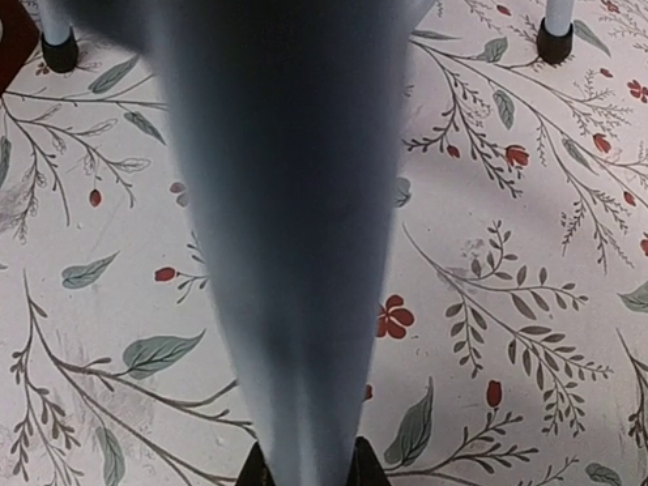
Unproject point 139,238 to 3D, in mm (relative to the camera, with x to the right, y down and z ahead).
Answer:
(-73, -1, 165)

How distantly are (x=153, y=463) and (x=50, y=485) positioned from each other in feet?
0.149

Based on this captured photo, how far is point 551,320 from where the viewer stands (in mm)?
156

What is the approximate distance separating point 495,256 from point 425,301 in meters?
0.035

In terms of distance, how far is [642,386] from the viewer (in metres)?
0.145

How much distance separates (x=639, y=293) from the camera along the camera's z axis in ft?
0.525

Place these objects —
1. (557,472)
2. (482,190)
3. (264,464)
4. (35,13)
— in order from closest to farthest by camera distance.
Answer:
1. (264,464)
2. (557,472)
3. (482,190)
4. (35,13)

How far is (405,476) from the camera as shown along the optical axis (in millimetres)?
136

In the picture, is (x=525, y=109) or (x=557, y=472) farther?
(x=525, y=109)

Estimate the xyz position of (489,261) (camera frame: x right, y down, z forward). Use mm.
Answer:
(64, 8, 165)

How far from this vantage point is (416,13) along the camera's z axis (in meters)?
0.214

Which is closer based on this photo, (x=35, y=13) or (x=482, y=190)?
(x=482, y=190)

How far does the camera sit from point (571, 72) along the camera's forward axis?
0.671 ft

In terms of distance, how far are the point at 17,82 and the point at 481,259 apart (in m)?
0.253

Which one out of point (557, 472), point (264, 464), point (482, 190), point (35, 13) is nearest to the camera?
point (264, 464)

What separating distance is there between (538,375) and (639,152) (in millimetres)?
132

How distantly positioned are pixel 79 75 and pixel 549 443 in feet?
0.896

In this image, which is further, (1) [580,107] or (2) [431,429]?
(1) [580,107]

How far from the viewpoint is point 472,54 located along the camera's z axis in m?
0.205

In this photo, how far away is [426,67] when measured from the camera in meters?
0.200

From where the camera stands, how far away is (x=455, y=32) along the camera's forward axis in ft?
0.692

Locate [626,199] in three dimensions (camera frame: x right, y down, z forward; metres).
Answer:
(0.143, -0.019, 0.177)

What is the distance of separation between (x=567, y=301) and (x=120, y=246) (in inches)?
7.05
